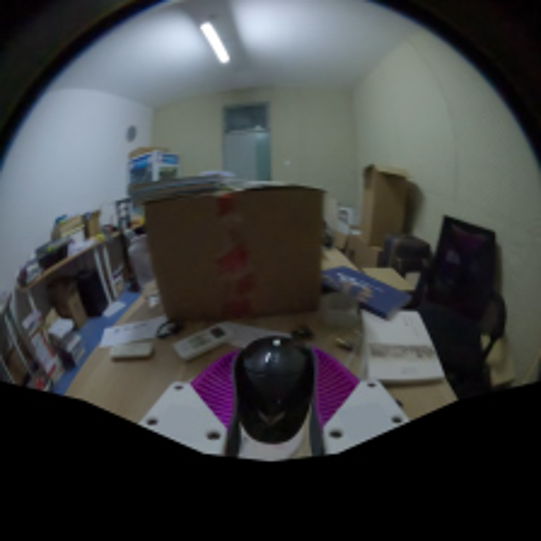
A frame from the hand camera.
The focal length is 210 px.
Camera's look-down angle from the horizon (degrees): 22°
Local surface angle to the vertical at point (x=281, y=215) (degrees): 0°
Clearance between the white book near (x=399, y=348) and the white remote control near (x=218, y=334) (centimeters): 29 cm
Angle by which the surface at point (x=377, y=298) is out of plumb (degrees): 84°
